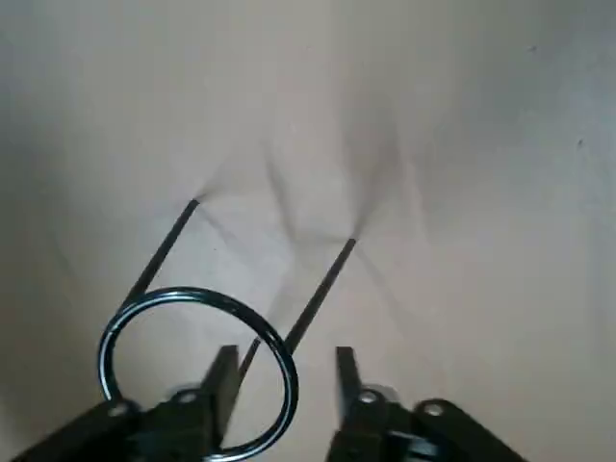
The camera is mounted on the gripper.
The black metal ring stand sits 5.7 in from the camera.
